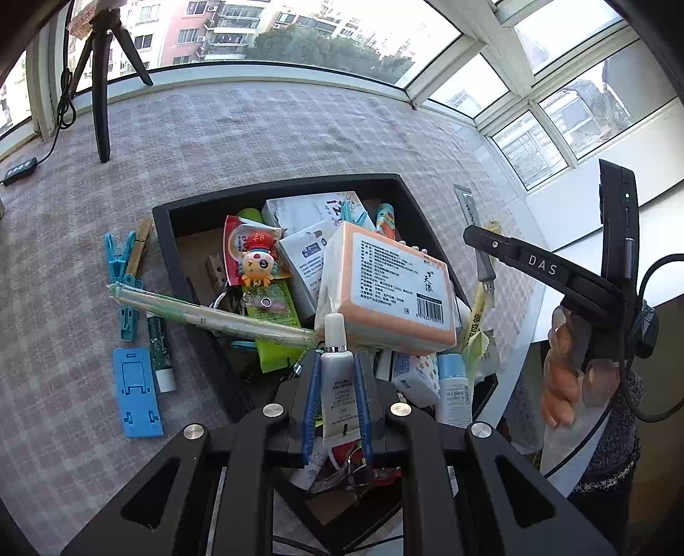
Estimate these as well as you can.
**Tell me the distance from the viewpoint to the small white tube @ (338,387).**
4.5 in

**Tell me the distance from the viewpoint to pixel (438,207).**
18.4 in

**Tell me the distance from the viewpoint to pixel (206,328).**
6.4 in

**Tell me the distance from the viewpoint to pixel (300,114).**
14.2 in

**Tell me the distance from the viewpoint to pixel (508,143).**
40.0 in

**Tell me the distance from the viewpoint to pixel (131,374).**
6.1 in

